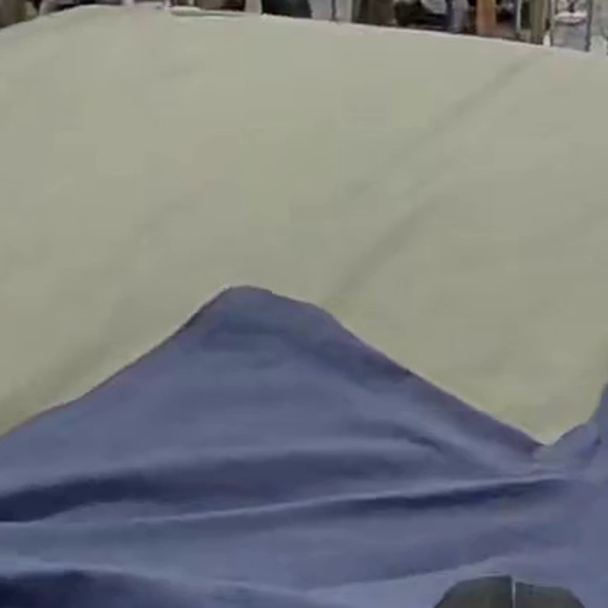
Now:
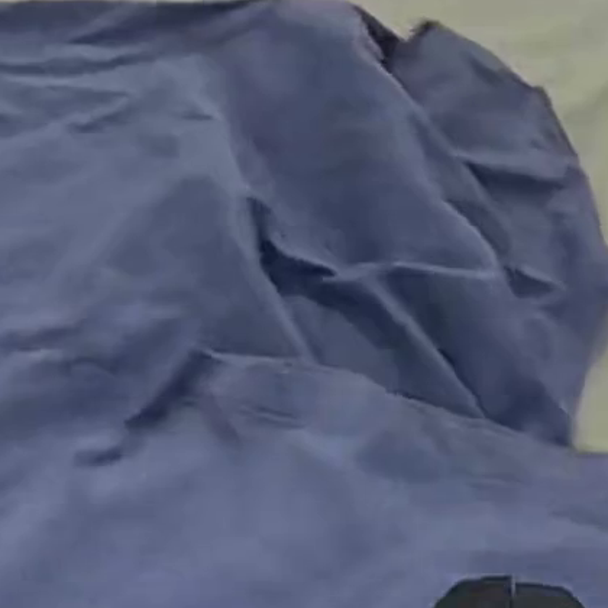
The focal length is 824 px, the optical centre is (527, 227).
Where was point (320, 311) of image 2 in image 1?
out of view
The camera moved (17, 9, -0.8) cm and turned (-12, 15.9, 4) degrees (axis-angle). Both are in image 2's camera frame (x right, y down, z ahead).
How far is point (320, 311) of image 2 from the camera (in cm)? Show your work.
Same point in image 1: out of view, so can't triangulate
Estimated depth ≈ 28.9 cm
